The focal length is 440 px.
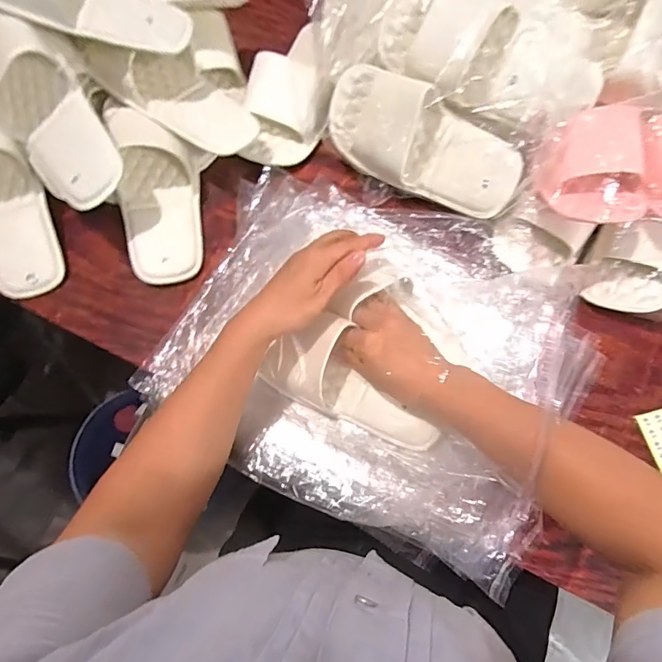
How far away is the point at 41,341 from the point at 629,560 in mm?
1379

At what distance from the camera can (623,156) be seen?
452 millimetres

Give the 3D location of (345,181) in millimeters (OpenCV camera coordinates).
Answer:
(21, -188, 598)

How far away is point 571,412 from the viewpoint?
464 millimetres

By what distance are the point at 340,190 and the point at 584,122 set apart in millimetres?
268

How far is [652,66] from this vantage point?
50.3 cm

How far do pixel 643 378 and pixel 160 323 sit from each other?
570 mm

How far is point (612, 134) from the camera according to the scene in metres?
0.454

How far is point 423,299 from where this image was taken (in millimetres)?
517

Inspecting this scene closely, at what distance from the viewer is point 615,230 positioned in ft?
1.662

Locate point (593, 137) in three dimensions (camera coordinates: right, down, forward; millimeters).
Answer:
(266, -190, 457)

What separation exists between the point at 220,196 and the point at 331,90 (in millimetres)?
186

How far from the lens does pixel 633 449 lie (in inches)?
17.66

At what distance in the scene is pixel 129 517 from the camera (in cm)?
35.3

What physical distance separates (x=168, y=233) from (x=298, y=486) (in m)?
0.348

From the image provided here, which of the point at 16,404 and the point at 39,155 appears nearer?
the point at 39,155

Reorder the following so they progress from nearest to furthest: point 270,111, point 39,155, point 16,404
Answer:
1. point 39,155
2. point 270,111
3. point 16,404

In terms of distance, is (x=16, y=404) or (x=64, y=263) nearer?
(x=64, y=263)

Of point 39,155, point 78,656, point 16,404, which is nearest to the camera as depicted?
point 78,656

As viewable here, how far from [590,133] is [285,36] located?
517 mm

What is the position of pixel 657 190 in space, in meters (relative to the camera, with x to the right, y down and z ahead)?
(0.331, -0.139, 0.448)

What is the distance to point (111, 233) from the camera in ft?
1.852
